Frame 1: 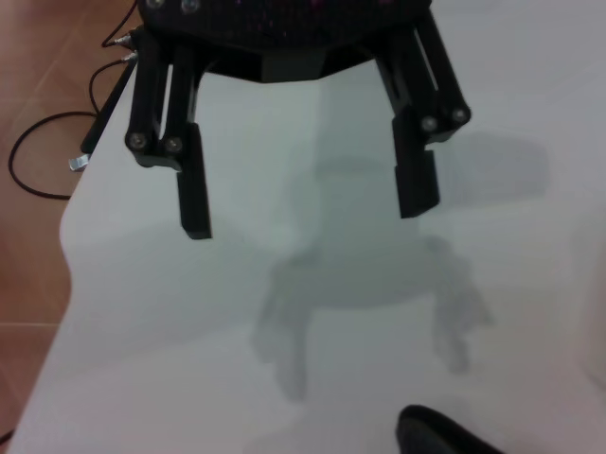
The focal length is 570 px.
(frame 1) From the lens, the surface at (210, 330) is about 270 millimetres away.
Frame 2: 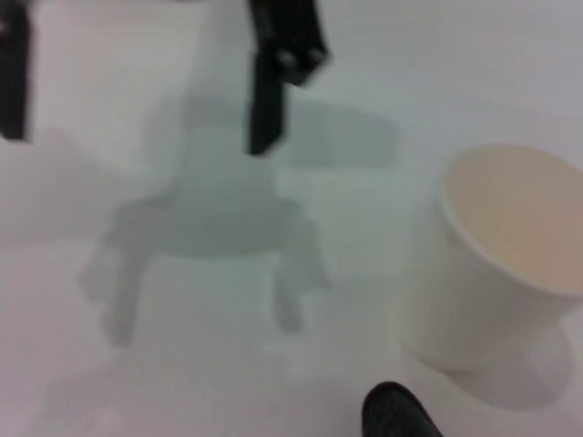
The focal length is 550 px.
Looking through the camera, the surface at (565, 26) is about 505 millimetres away.
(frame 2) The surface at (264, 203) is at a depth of 298 millimetres.
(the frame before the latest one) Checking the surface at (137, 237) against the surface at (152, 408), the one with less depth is the surface at (152, 408).
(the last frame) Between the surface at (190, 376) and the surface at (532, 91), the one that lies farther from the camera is the surface at (532, 91).
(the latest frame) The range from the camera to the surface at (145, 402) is 219 millimetres.
